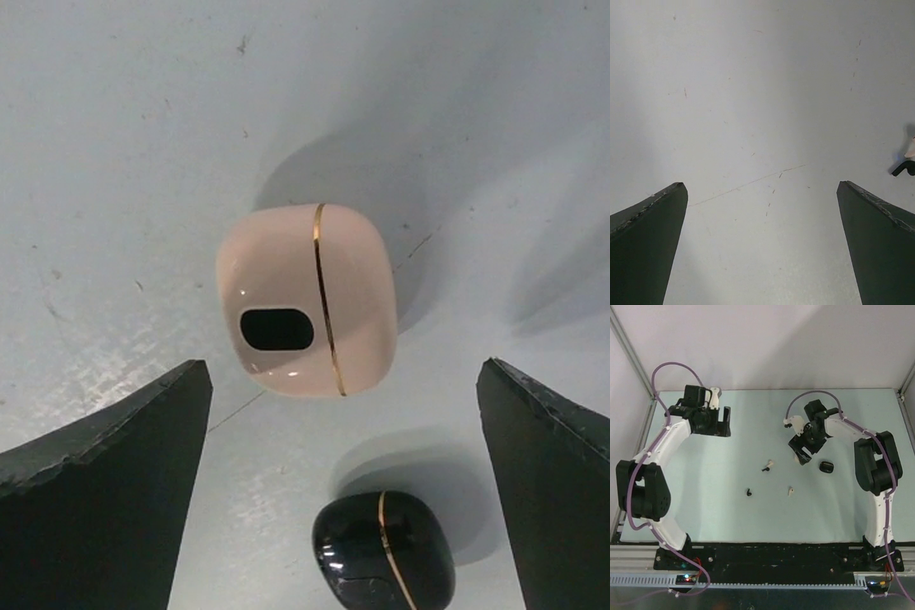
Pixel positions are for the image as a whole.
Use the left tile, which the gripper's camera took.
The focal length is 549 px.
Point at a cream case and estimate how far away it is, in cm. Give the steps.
Pixel: (311, 298)
Edge pixels: (297, 206), (318, 396)
Size in pixels = sqrt((318 - 297)^2 + (396 - 206)^2) = 191 px
Physical size: about 5.0 cm
Distance from the camera = focal length * physical size / size in pixels = 549 * 5.0 / 191 = 14.4 cm
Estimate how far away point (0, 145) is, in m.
0.15
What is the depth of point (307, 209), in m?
0.14
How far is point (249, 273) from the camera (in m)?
0.13
